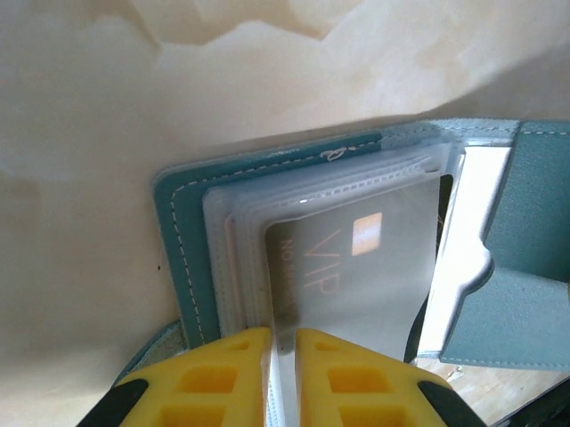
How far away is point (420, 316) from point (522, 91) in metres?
0.080

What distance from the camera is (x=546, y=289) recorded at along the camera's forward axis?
11.8 centimetres

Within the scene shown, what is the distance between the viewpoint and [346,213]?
82mm

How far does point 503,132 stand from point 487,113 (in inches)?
0.65

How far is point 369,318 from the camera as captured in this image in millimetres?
103

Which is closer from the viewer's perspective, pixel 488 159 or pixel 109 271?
pixel 109 271

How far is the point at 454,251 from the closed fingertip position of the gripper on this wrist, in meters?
0.066

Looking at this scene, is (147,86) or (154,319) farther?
(154,319)

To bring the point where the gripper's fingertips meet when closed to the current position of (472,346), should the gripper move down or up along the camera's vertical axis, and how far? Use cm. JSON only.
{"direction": "down", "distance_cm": 1.8}

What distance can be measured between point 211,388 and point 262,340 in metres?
0.015

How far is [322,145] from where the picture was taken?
0.278ft

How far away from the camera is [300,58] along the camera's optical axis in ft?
0.246

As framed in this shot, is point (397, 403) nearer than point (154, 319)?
Yes

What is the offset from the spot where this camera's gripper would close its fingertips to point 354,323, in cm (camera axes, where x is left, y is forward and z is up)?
(-2.1, 0.7, 0.3)

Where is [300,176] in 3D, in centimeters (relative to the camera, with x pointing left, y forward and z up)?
(-0.5, 7.9, 0.9)

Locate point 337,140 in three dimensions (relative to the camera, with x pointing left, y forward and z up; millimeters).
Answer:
(-14, 86, 19)

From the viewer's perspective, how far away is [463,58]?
0.095 meters

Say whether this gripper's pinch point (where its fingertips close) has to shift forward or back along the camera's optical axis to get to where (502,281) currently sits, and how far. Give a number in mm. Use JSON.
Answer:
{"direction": "forward", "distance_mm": 27}

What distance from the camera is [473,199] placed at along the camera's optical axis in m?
0.105

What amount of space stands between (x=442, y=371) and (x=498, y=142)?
0.136m

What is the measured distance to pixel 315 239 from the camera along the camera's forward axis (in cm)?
8.2

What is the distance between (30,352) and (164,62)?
69 mm

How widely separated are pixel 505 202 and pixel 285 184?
0.073 m

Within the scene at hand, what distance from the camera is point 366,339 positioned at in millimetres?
107

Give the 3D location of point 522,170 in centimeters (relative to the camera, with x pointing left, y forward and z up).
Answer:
(-7.0, 10.0, 1.3)
